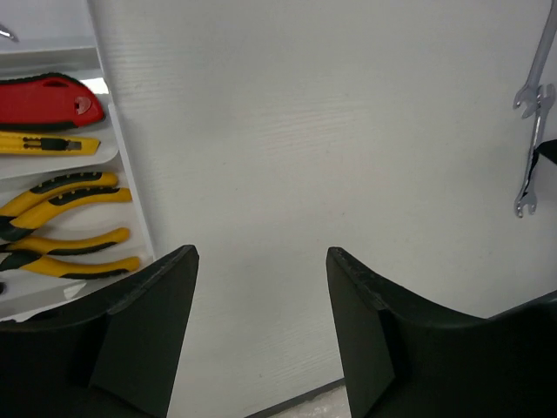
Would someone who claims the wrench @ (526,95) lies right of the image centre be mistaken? No
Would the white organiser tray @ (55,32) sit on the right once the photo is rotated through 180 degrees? Yes
